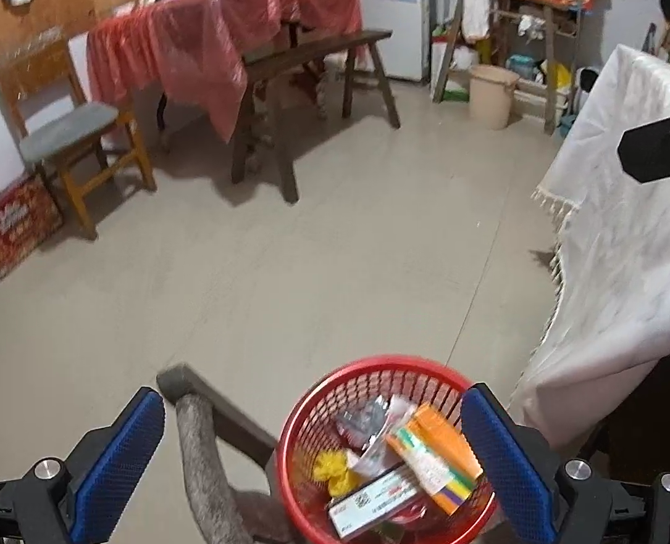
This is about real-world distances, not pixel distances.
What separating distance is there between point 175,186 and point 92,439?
1587 mm

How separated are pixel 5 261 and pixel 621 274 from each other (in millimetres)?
1868

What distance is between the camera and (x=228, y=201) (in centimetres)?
136.6

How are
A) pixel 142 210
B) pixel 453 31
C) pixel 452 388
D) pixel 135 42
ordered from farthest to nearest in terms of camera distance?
pixel 453 31, pixel 142 210, pixel 135 42, pixel 452 388

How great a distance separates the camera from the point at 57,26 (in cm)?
106.6

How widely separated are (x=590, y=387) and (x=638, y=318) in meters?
0.075

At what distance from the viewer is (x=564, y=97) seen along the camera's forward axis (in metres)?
1.737

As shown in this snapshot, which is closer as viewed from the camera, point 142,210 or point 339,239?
point 339,239

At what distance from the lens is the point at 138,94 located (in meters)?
1.387

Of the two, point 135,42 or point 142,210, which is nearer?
point 135,42

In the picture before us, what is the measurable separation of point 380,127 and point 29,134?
1650mm

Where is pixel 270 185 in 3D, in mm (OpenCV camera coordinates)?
(-245, -336, 1428)

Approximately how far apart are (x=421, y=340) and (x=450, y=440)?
581 millimetres

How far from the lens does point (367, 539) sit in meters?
0.343

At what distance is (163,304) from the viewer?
1.017m

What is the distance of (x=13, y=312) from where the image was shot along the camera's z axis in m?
1.007

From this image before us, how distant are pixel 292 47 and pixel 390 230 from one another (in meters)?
0.915

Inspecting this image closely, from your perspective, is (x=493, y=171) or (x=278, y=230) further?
(x=493, y=171)

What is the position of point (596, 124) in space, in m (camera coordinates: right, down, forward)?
(0.600, -0.338, 0.669)

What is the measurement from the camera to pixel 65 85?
123.3 cm

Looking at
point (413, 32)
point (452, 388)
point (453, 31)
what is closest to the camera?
point (452, 388)

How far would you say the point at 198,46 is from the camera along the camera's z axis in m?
0.987

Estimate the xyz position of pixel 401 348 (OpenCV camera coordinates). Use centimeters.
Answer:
(16.0, 18.3, 89.2)
